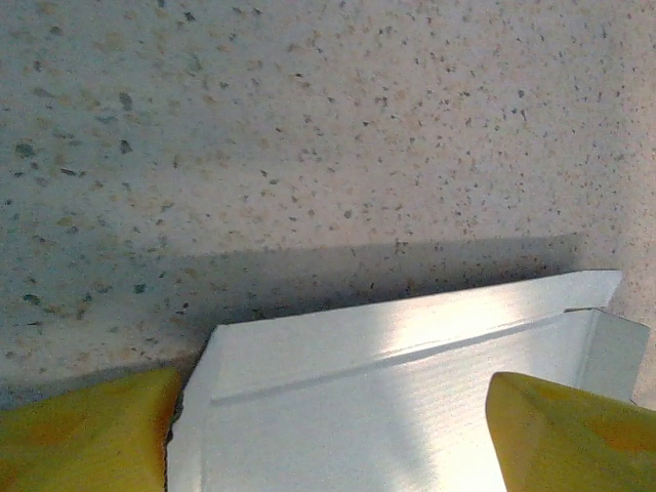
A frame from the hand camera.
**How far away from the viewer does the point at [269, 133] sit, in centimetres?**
roughly 12.8 centimetres

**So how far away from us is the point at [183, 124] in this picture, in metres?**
roughly 0.114 metres

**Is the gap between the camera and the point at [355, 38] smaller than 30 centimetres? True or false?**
true

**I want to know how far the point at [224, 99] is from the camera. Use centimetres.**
roughly 11.9 centimetres

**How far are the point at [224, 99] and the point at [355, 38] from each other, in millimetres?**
roughly 53 millimetres

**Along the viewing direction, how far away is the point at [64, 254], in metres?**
roughly 0.105 metres

